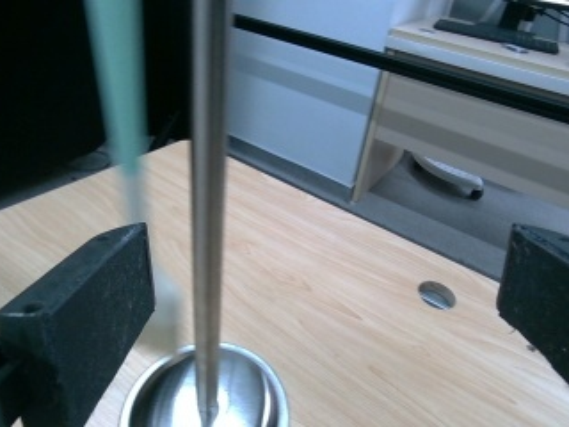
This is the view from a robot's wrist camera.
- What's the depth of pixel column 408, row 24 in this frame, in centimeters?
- It's about 145.3cm away.
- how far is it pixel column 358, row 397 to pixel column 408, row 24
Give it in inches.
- roughly 57.5in
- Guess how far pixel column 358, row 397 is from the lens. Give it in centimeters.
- That's 37.6cm.
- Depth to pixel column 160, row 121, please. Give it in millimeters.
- 1805mm or so.
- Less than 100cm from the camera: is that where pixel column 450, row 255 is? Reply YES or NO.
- NO
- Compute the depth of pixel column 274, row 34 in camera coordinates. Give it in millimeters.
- Roughly 1286mm from the viewpoint.
